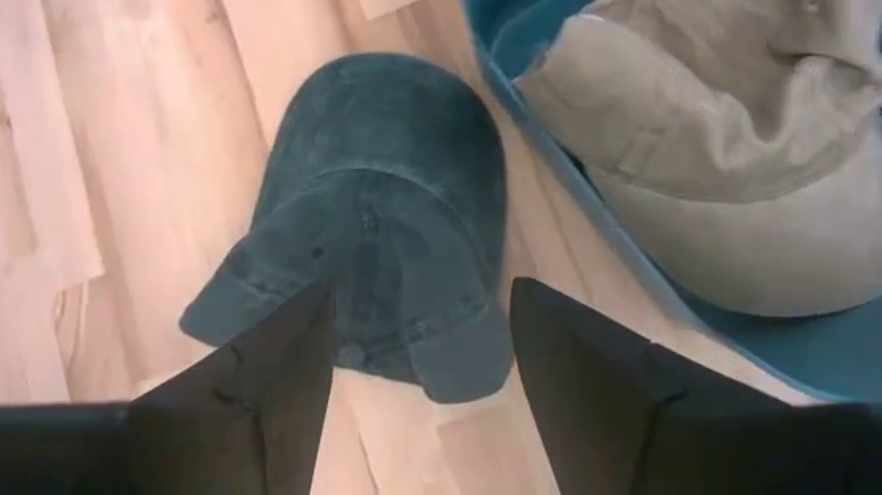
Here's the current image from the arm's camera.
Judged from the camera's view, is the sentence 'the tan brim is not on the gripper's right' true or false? false
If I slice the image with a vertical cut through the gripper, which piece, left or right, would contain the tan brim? right
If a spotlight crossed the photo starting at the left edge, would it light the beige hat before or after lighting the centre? after
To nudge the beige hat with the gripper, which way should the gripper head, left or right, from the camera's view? right
